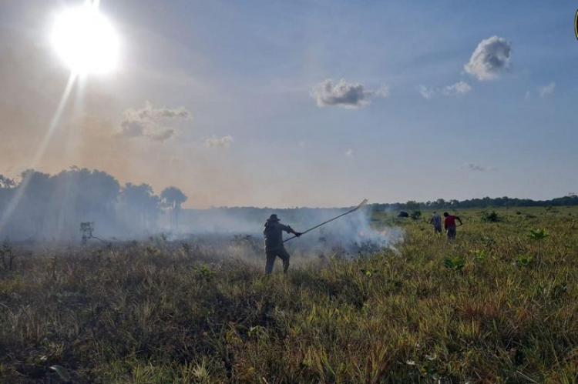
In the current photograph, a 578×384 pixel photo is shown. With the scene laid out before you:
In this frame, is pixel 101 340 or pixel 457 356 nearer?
pixel 457 356

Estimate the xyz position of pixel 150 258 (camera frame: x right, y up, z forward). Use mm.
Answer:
(-5073, -2459, 13234)

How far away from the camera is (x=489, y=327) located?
14.7 ft

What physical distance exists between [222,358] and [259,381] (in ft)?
3.29

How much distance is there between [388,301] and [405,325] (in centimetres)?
113

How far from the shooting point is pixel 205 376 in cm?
418

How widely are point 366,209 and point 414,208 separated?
10.4 m

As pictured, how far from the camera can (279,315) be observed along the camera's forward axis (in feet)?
19.6

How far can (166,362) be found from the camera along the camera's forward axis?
16.3 feet

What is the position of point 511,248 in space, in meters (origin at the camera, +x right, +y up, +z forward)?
(6.20, -1.57, 10.06)

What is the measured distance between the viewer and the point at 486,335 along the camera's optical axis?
432 centimetres

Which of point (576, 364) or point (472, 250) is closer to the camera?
point (576, 364)

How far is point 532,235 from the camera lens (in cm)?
1007

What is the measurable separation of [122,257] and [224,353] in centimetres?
981

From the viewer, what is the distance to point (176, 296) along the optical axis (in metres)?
7.43

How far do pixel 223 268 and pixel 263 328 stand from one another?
16.7ft

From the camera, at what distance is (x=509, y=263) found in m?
8.24

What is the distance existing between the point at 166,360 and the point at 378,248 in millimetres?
10713

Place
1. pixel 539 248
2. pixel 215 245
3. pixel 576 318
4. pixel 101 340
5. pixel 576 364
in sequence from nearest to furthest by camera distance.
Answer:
pixel 576 364 → pixel 576 318 → pixel 101 340 → pixel 539 248 → pixel 215 245

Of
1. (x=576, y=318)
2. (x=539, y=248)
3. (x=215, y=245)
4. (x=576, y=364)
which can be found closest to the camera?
(x=576, y=364)

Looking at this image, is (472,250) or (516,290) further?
(472,250)

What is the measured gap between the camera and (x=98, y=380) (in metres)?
4.54

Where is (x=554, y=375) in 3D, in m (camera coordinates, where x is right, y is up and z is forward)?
(2.51, -1.74, 3.42)
